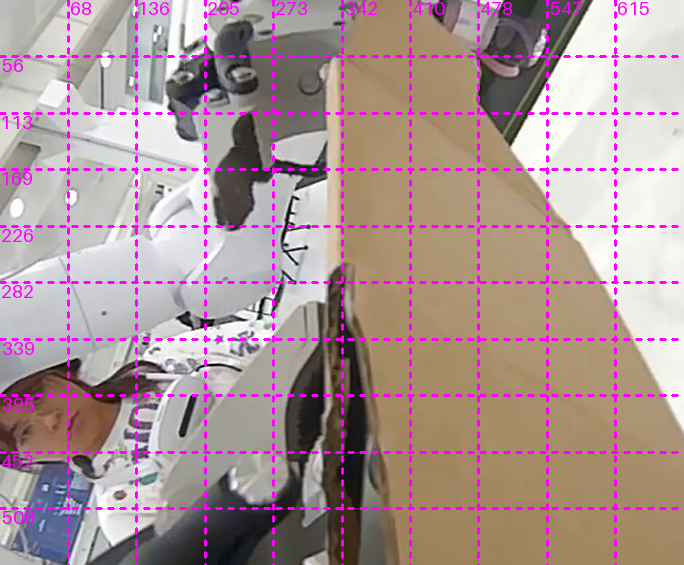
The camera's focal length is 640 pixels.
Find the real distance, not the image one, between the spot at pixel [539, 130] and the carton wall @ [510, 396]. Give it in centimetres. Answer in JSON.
{"estimate_cm": 50}
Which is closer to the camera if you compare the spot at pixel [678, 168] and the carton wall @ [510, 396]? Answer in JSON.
{"estimate": "carton wall @ [510, 396]"}
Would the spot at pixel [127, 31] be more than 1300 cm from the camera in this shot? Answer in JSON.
{"estimate": false}
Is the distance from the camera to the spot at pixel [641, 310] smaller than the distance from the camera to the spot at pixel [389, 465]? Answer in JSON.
{"estimate": false}
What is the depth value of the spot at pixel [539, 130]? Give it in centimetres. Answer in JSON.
{"estimate_cm": 54}
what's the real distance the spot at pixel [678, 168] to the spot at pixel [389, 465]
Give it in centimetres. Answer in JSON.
{"estimate_cm": 34}
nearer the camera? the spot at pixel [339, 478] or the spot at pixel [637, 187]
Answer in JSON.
{"estimate": "spot at pixel [339, 478]"}
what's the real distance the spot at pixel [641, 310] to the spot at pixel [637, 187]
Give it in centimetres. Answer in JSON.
{"estimate_cm": 8}
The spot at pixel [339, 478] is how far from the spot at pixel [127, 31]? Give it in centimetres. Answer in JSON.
{"estimate_cm": 665}
